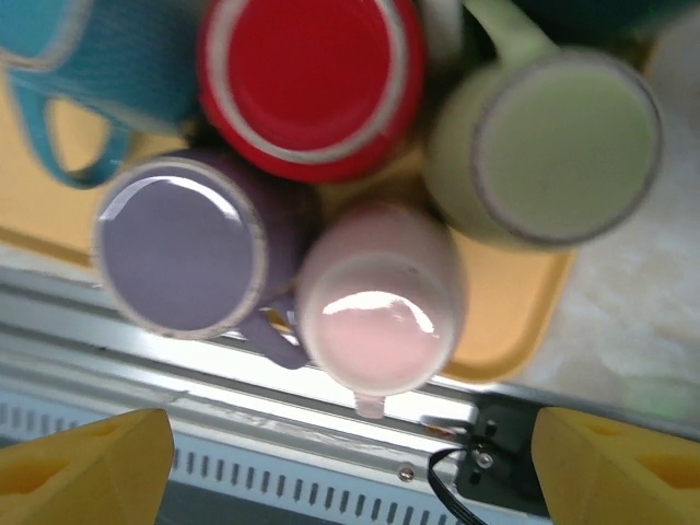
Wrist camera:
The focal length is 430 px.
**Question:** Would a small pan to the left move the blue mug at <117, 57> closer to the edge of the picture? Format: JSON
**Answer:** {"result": "no"}

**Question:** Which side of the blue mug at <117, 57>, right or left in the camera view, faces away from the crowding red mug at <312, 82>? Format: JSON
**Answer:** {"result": "left"}

